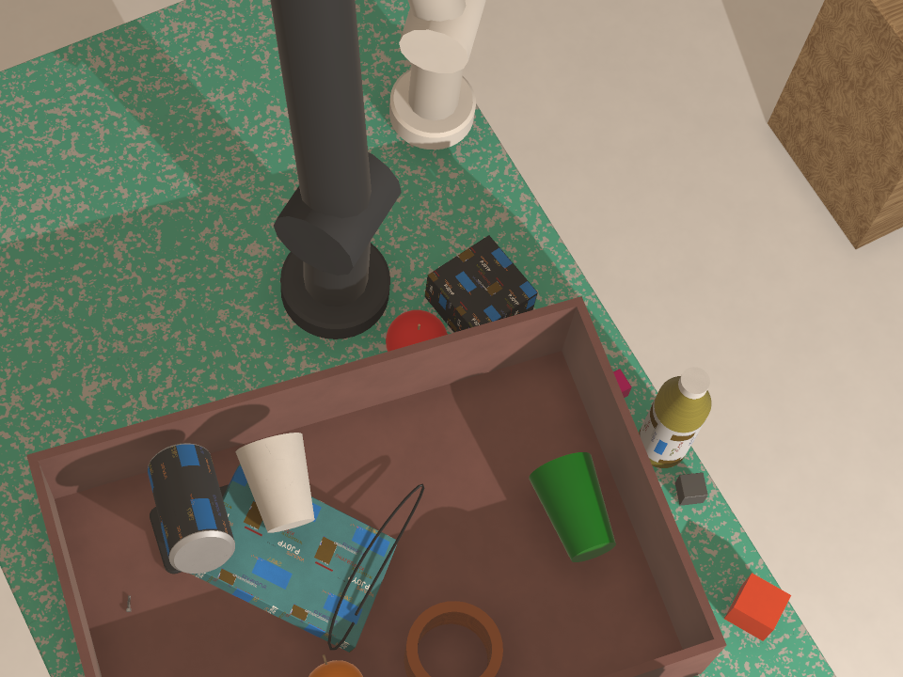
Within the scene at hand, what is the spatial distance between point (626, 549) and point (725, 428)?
3.453ft

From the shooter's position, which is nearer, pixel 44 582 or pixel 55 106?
pixel 44 582

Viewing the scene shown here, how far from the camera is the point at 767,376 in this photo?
2.880 meters

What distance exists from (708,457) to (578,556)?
1.082 metres

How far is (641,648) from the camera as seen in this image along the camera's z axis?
177.6 centimetres

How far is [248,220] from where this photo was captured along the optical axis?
1954mm

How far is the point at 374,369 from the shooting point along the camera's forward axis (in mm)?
1772

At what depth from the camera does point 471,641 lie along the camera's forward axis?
1.765m

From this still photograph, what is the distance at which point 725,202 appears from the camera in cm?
301.6

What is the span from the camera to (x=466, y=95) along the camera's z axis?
2006 mm

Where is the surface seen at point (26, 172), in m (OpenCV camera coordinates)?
(-0.492, -0.192, 1.957)

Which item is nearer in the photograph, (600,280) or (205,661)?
(205,661)

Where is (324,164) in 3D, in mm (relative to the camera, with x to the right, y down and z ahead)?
(-120, -166, 1607)

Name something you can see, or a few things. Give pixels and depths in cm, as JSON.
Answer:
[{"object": "block", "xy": [691, 489], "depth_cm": 182.9}]

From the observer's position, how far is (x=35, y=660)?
8.480 feet

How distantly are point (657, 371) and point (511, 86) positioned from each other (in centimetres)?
60.9

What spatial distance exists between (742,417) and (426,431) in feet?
3.655

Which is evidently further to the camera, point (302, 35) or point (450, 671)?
point (450, 671)
